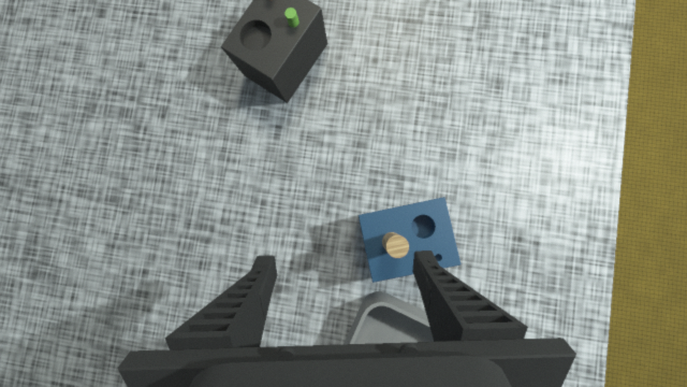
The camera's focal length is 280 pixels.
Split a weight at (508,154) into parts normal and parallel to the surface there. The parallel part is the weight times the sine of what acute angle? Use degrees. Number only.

0

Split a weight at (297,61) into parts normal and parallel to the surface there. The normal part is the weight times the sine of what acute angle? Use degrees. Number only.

0

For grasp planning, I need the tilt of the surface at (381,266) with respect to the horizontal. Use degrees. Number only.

0

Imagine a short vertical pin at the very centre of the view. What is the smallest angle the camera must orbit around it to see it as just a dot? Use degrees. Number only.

5

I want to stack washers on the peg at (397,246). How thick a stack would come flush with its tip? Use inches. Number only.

1

